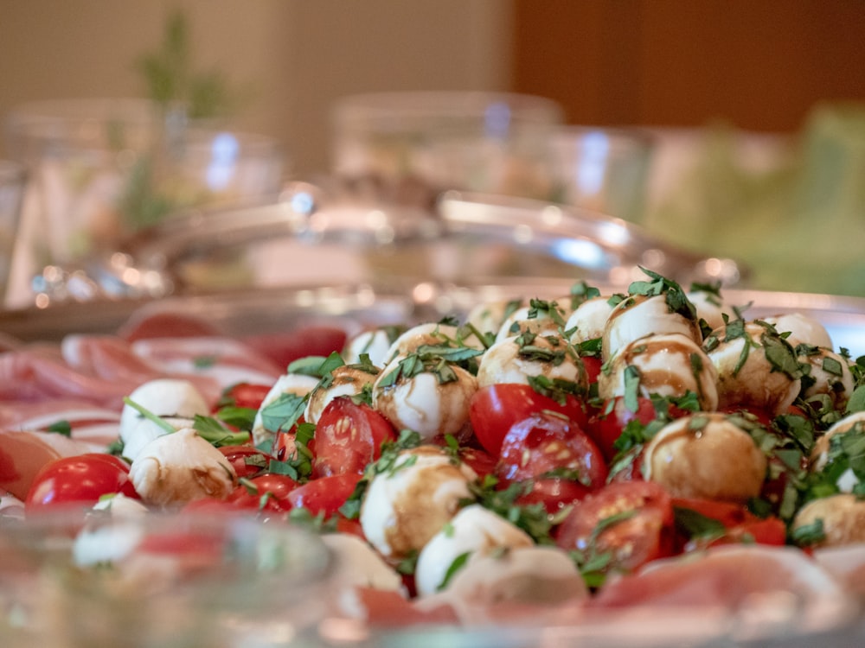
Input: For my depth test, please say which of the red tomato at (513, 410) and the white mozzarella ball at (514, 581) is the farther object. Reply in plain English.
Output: I'd go with the red tomato.
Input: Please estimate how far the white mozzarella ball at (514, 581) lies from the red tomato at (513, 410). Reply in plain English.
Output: About 6.2 cm apart.
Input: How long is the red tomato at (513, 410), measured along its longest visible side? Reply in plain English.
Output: Somewhere around 2.4 cm.
